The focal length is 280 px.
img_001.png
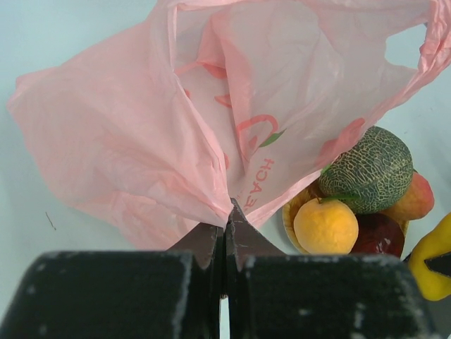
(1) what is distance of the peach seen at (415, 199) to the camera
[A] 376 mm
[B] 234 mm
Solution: A
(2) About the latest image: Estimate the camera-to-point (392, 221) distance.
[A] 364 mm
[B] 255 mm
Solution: A
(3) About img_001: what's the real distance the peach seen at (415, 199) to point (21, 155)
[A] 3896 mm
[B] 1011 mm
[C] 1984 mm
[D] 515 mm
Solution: D
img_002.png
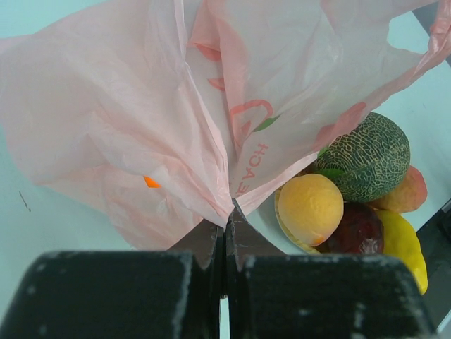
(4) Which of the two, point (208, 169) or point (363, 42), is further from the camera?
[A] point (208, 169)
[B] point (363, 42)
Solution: B
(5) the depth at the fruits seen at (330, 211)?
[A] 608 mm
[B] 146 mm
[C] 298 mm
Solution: C
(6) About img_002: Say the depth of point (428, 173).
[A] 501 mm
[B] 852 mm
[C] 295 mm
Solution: A
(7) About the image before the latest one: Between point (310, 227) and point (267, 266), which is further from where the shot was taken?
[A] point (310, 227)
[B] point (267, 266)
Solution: A
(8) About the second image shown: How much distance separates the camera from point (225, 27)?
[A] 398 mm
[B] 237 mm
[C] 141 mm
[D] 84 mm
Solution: A
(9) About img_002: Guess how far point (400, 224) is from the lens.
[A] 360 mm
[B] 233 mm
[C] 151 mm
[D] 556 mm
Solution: A
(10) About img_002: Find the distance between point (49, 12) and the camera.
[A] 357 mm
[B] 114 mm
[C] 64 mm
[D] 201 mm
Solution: A
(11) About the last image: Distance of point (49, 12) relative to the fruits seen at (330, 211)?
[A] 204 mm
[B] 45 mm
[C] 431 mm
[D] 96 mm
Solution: C
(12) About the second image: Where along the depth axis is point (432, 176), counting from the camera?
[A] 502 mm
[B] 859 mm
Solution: A
